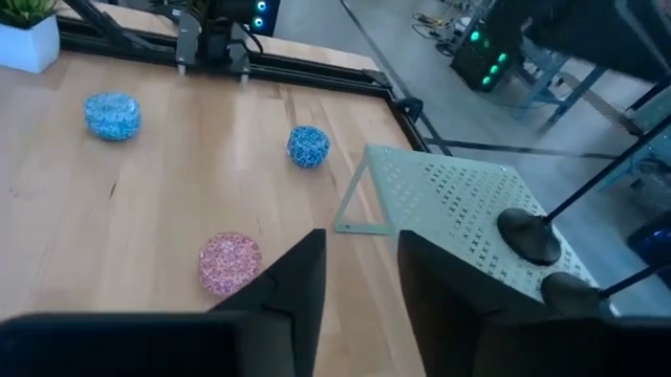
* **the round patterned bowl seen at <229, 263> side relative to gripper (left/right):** left
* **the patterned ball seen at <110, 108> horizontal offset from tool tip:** left: 292 mm
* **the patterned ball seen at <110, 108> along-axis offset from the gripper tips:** 335 mm
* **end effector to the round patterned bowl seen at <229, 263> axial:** 190 mm
